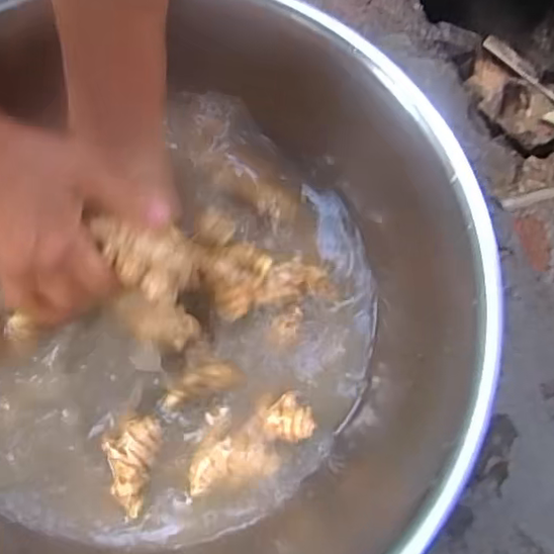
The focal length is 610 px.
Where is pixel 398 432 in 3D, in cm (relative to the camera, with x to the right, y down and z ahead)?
(6.7, 8.8, 36.8)

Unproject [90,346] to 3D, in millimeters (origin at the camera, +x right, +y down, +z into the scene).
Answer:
(-128, 47, 403)

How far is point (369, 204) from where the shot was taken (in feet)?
1.516

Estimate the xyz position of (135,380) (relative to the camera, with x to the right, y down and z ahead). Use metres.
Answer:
(-0.097, 0.070, 0.408)

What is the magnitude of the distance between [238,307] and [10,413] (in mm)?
164

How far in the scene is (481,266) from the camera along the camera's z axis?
0.336m

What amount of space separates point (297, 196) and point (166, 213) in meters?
0.122

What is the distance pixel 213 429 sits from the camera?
408 mm

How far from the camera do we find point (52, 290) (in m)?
0.352

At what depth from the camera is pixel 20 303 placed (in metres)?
0.367

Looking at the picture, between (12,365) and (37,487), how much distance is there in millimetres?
80

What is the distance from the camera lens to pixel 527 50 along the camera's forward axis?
1.026 m

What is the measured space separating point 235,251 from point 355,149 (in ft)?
0.462

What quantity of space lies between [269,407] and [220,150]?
0.192 m

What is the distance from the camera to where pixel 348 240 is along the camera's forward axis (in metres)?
0.444

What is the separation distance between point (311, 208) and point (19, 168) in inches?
8.45

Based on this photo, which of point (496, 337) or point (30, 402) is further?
point (30, 402)

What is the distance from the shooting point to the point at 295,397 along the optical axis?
41.7 centimetres

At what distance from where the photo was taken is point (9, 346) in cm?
38.5
